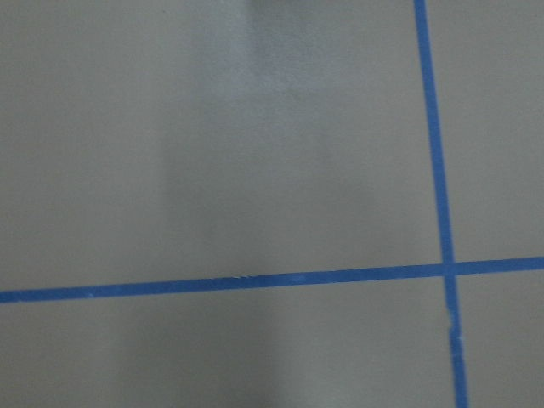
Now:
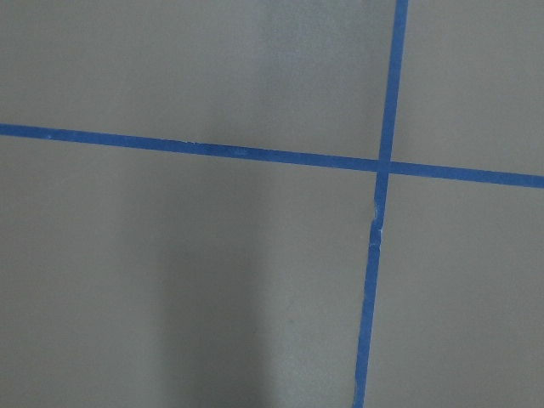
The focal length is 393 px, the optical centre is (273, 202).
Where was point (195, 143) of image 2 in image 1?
[248, 276]
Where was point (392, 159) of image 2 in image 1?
[456, 260]
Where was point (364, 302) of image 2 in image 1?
out of view
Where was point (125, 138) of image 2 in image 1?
[173, 284]
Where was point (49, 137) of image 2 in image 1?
[92, 295]
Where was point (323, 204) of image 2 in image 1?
[394, 320]
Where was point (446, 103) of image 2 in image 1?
[497, 194]
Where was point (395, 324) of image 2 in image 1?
out of view
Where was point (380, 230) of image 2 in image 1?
[459, 338]
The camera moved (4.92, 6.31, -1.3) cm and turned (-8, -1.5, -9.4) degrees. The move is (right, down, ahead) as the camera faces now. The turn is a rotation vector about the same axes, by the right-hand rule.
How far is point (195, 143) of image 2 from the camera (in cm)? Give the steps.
Match in image 1: (248, 276)
Lens distortion: small
Without the rotation = (248, 276) rotated by (8, 1.5, 9.4) degrees = (251, 216)
Disparity in y = 216 - 143 = 73 px
Pixels from centre = 216 - 202 = 14 px
Depth = (focal length * move down - pixels from centre * move ahead) / disparity = (393 * 6.31 - 14 * (-1.3)) / 73 = (2479.83 - (-18.2)) / 73 = 2498.03 / 73 = 34.2 cm
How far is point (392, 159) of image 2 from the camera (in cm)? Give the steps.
Match in image 1: (456, 260)
Lens distortion: small
Without the rotation = (456, 260) rotated by (8, 1.5, 9.4) degrees = (458, 235)
Disparity in y = 235 - 159 = 76 px
Pixels from centre = 235 - 202 = 33 px
Depth = (focal length * move down - pixels from centre * move ahead) / disparity = (393 * 6.31 - 33 * (-1.3)) / 76 = (2479.83 - (-42.9)) / 76 = 2522.73 / 76 = 33.2 cm
